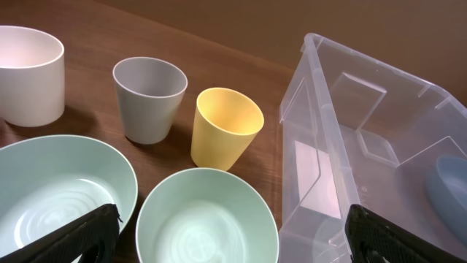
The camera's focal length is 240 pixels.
How big is the sideways gap from the hand to the grey cup located at x=151, y=82, and which way?
[1] 103 millimeters right
[2] 103 millimeters left
=> [2]
How far do I shift left or right to line up with the green bowl located at x=206, y=223?
[1] 27 millimeters left
[2] 27 millimeters right
=> [1]
Is the gap between the fingertips and the yellow cup located at x=229, y=119 smaller than 400 millimeters?
[1] No
[2] Yes
=> [2]
If the end effector travels 200 millimeters straight along where it's pointed, does it stop short of the green bowl located at x=206, y=223?
[1] Yes
[2] No
=> [2]
